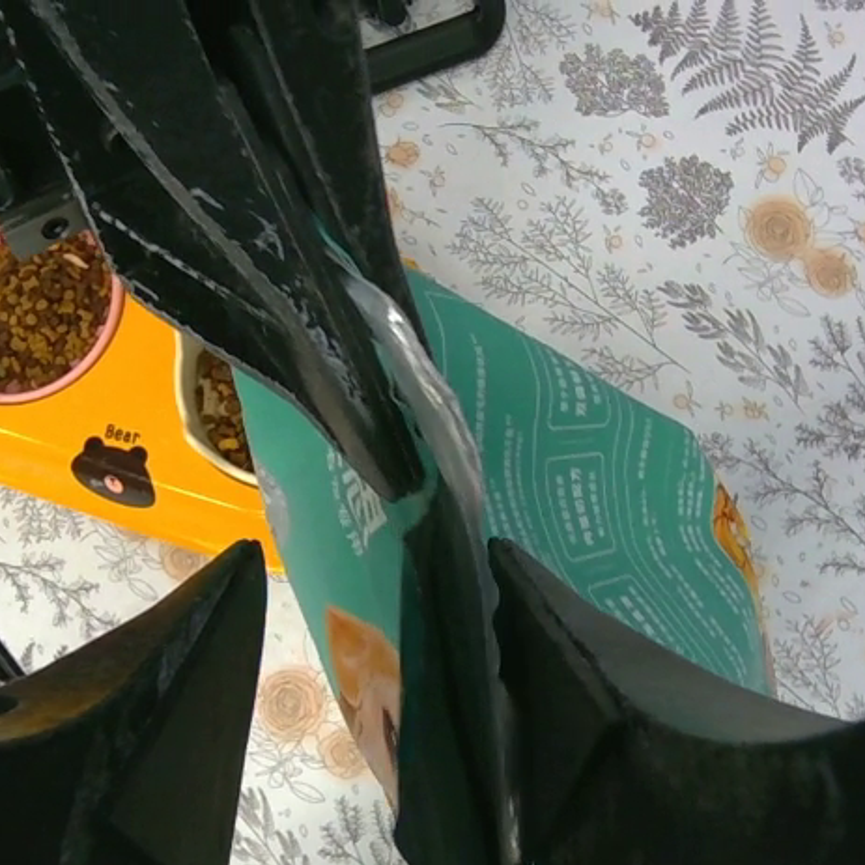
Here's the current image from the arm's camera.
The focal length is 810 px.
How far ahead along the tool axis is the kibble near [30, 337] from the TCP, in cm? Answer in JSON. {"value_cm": 27.9}
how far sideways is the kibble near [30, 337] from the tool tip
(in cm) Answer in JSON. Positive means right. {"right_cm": -20.5}
